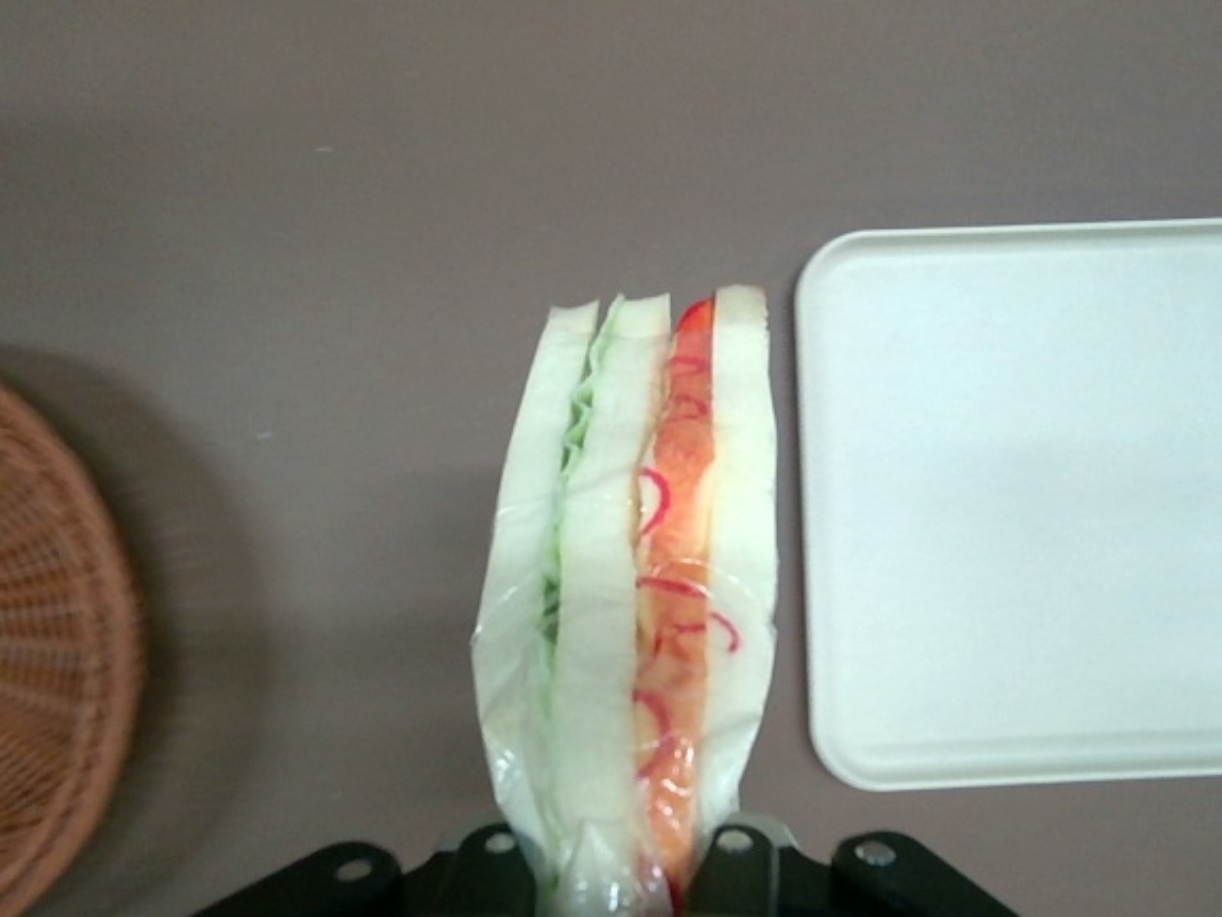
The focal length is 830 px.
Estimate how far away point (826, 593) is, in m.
0.40
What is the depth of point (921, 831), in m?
0.41
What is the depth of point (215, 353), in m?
0.40
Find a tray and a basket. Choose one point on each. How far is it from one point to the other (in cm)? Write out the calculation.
Tray: pixel (1083, 431), depth ≈ 39.8 cm
Basket: pixel (68, 597), depth ≈ 38.4 cm
Gap across the image ≈ 48.9 cm
Depth gap = 39.8 − 38.4 = 1.4 cm
Total distance = √(gap across the image² + depth gap²) = √(48.9² + 1.4²) = 48.9 cm
